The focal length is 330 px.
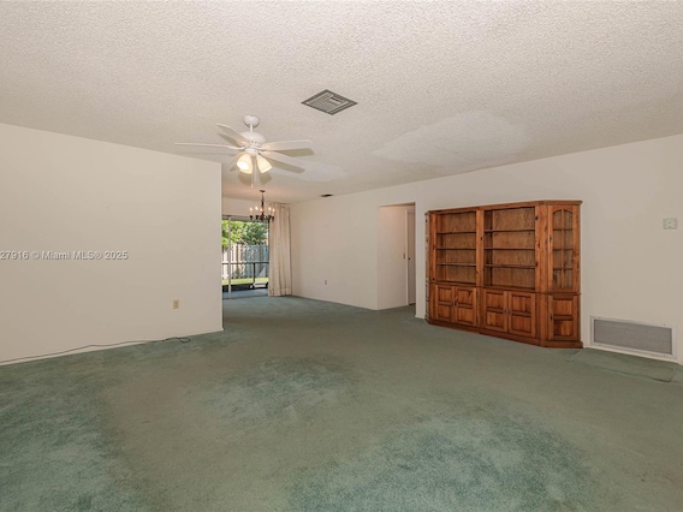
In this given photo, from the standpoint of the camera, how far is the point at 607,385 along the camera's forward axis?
3.07m

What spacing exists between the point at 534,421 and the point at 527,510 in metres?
0.98

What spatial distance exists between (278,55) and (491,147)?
305cm

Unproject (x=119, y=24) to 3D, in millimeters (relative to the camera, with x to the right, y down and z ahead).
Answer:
(-1326, -1392, 2083)

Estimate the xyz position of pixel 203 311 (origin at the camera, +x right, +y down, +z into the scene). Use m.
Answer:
(-2.14, 0.87, 5.36)

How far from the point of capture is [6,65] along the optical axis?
260 cm

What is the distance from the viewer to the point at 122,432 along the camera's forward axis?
2459mm

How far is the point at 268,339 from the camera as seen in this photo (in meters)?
4.95

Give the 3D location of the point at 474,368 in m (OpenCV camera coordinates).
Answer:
(1.46, 1.23, 3.58)

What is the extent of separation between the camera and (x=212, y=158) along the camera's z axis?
5093mm

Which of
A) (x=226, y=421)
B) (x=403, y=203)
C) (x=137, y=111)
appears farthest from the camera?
(x=403, y=203)

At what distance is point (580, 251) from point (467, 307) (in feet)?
5.78

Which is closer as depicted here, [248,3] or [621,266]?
[248,3]

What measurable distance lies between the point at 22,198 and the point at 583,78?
5.82 metres

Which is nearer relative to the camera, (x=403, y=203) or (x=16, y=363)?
(x=16, y=363)

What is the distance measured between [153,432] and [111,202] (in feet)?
11.0

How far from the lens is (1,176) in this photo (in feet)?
12.9

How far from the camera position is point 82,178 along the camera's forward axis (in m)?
4.38

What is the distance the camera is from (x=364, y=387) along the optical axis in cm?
312

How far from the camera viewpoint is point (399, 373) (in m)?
3.48

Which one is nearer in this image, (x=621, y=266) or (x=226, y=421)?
(x=226, y=421)

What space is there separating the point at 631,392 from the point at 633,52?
280cm

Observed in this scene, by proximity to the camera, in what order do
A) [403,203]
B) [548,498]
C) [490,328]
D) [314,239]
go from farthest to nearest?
[314,239]
[403,203]
[490,328]
[548,498]
